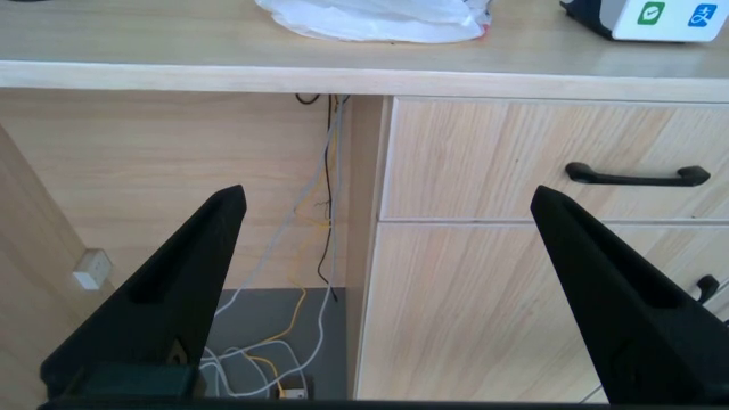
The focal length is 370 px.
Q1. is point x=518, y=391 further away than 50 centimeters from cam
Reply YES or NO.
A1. YES.

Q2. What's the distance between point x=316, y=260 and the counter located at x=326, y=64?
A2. 89.3 centimeters.

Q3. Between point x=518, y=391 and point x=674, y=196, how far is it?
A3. 45.2 centimeters.

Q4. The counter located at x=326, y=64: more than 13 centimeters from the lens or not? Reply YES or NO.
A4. YES.

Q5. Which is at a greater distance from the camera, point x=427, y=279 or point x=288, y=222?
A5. Point x=288, y=222.

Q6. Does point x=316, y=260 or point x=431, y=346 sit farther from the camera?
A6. Point x=316, y=260.

